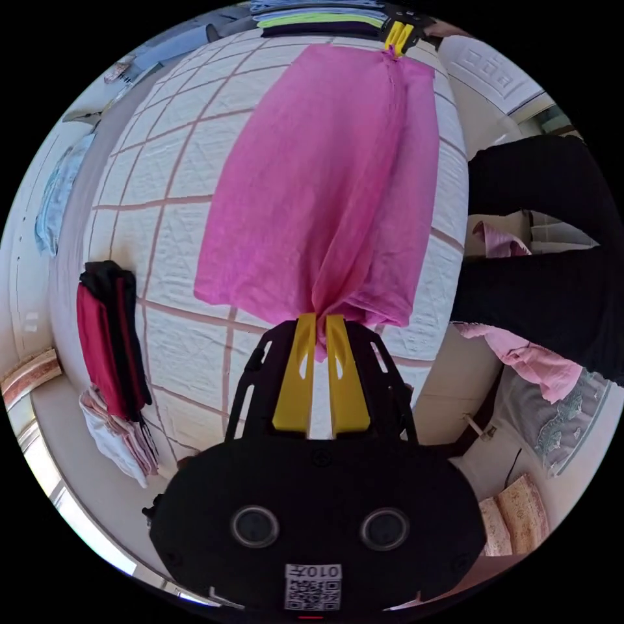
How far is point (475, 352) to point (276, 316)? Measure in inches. 47.6 inches
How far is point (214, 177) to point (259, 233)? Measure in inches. 5.4 inches
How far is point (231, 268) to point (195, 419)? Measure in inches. 12.9 inches
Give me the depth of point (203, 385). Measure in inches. The depth is 10.9 inches.
